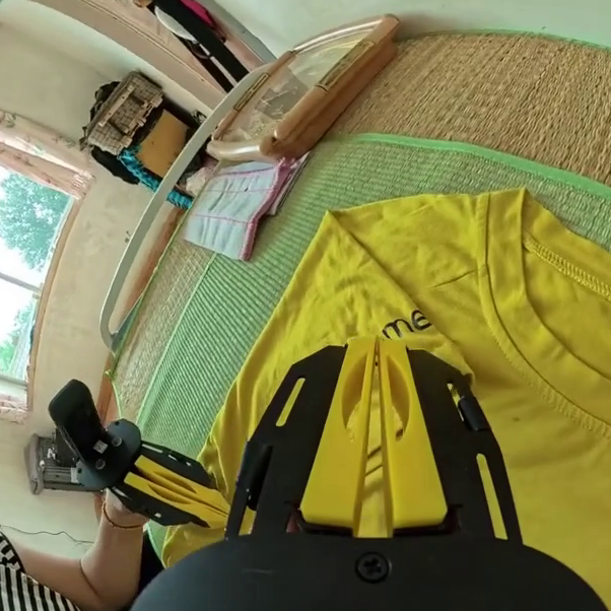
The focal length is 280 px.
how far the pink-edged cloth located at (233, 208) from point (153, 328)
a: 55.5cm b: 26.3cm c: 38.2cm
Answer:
c
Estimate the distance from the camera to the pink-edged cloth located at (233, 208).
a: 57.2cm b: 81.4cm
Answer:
a
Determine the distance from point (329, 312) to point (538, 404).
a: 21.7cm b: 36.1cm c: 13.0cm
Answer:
a
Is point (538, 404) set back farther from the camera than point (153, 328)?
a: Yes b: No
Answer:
b
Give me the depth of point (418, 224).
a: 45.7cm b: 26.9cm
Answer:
b
